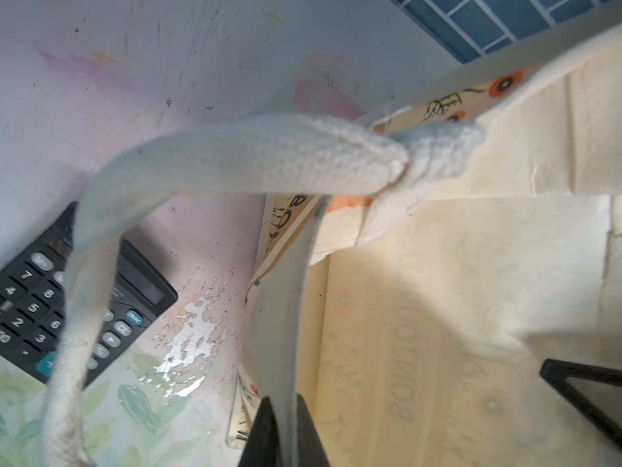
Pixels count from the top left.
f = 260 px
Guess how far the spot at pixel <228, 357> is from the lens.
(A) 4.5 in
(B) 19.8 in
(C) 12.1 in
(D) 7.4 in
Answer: (C) 12.1 in
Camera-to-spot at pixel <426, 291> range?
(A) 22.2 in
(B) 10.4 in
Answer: (B) 10.4 in
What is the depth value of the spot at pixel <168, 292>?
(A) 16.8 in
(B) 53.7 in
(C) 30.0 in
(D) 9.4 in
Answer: (D) 9.4 in
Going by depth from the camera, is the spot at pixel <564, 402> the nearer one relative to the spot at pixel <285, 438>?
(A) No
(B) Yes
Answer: (A) No
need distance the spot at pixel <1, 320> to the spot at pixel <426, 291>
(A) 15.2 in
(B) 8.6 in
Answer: (A) 15.2 in
